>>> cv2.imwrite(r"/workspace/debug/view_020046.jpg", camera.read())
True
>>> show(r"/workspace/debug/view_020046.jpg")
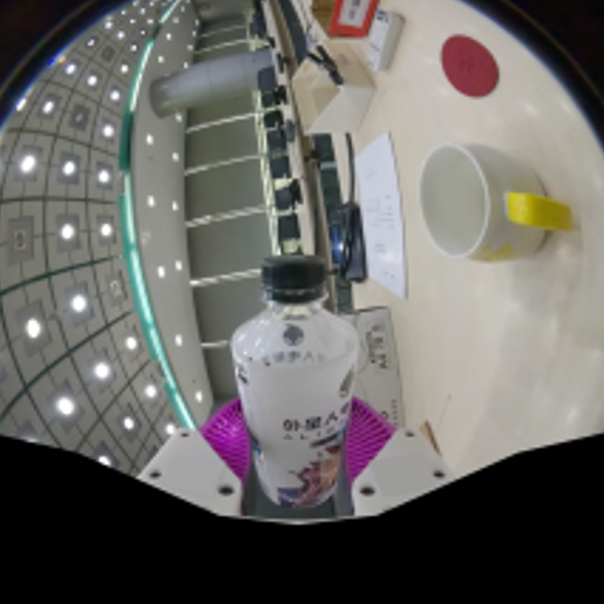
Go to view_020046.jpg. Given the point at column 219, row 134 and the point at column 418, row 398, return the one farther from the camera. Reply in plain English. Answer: The farther one is the point at column 219, row 134.
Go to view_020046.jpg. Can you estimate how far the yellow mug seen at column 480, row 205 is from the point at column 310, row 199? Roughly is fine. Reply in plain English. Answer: My estimate is 5 ft.
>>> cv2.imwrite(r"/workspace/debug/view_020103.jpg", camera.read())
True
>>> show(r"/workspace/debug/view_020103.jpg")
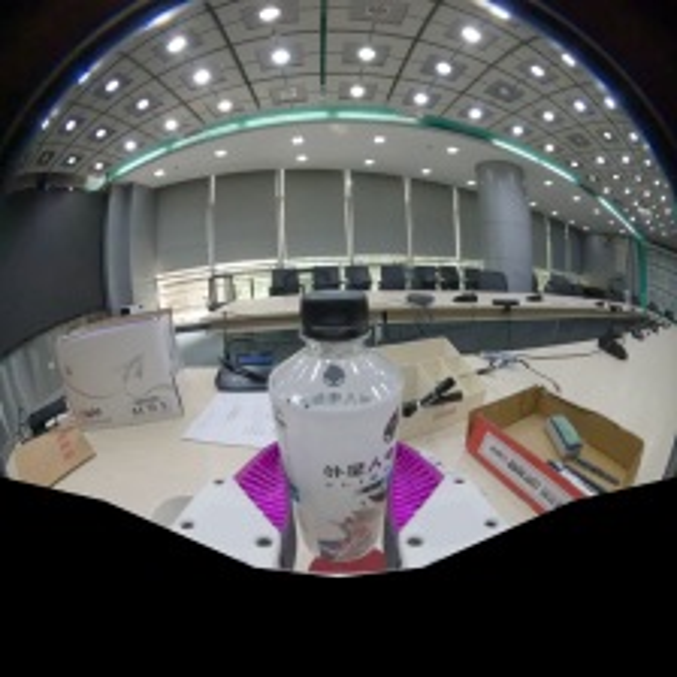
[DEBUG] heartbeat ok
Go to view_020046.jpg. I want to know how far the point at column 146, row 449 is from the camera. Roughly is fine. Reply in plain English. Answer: 7 ft from the camera.
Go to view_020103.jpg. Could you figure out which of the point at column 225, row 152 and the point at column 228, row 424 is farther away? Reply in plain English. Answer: It's the point at column 225, row 152.
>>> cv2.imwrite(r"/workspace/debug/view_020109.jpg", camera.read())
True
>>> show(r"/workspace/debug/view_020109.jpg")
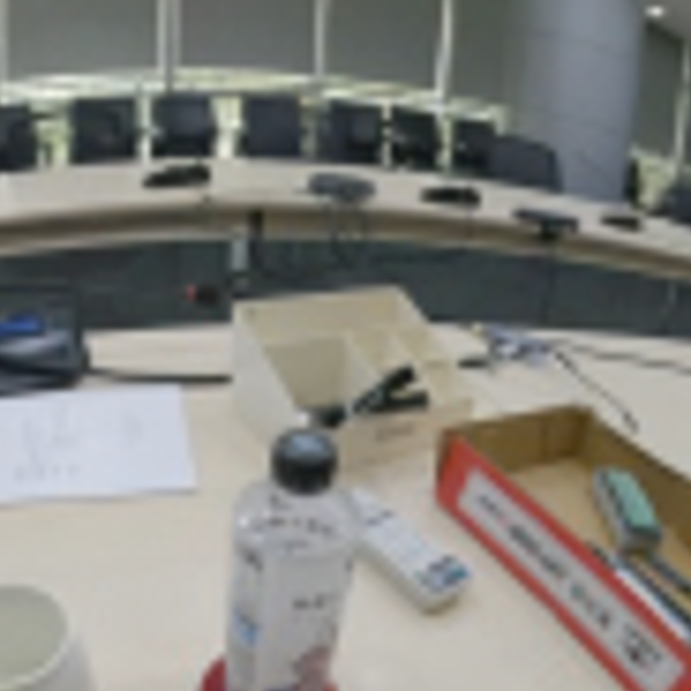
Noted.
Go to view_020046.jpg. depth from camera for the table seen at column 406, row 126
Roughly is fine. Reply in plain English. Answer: It's roughly 1 ft from the lens.
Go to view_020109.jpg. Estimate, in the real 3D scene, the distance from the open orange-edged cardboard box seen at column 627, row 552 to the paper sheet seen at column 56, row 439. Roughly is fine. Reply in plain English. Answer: I'd say 2 ft.
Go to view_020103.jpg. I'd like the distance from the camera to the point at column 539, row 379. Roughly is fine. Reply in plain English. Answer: Approximately 2 ft.
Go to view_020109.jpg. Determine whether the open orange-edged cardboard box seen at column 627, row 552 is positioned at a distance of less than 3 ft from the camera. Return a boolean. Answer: true
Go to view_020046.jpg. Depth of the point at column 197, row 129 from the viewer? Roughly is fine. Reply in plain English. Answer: Its depth is about 16 ft.
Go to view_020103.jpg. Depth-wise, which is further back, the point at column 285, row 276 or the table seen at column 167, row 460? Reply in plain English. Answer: It's the point at column 285, row 276.
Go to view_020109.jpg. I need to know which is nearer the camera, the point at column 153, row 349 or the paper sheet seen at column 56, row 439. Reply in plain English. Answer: The paper sheet seen at column 56, row 439 sits closer.
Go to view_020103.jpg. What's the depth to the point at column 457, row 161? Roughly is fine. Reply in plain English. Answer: The depth is 12 ft.
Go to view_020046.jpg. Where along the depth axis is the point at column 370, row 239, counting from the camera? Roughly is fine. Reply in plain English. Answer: Estimated at 2 ft.
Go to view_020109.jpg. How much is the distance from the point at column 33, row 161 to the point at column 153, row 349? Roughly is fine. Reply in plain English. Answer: Around 13 ft, point to point.
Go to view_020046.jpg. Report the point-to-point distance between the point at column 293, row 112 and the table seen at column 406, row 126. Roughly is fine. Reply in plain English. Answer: They're about 6 ft apart.
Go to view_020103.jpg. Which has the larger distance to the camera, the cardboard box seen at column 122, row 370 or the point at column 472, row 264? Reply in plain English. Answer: The farther one is the point at column 472, row 264.
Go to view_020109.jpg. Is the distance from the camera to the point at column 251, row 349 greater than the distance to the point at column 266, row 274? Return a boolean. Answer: false
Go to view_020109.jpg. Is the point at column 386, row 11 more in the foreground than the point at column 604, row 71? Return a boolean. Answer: false
